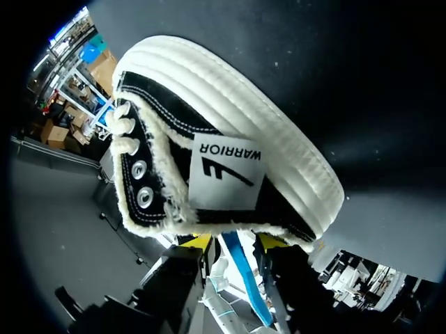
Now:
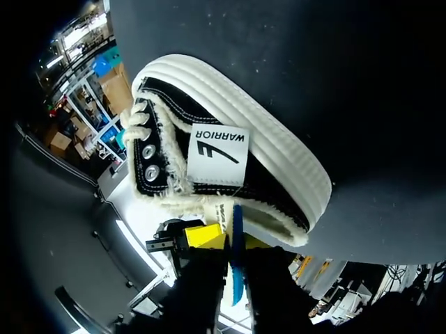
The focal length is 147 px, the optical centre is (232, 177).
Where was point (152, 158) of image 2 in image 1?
[143, 178]
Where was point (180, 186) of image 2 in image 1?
[180, 215]
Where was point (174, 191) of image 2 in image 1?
[174, 221]
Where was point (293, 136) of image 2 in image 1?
[313, 147]
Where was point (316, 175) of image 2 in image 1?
[331, 196]
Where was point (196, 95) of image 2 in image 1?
[188, 95]
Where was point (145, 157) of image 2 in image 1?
[136, 177]
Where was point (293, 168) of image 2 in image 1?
[307, 192]
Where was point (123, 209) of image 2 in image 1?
hidden
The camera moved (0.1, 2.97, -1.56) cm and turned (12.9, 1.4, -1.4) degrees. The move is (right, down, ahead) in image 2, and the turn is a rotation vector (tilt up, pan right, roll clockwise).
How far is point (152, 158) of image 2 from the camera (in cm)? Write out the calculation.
In image 1: (143, 178)
Lens distortion: too large to triangulate
Estimated depth ≈ 8.8 cm
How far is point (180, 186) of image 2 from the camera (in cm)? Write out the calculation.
In image 1: (180, 215)
Lens distortion: small
Without the rotation = (180, 215) rotated by (-12.9, -1.4, 1.4) degrees = (170, 252)
Parallax in y = 252 - 186 = 66 px
Pixels from centre = 252 - 177 = 75 px
Depth = (focal length × move down - pixels from centre × move ahead) / parallax = (147 × 2.97 - 75 × (-1.56)) / 66 = (436.59 - (-117)) / 66 = 553.59 / 66 = 8.4 cm
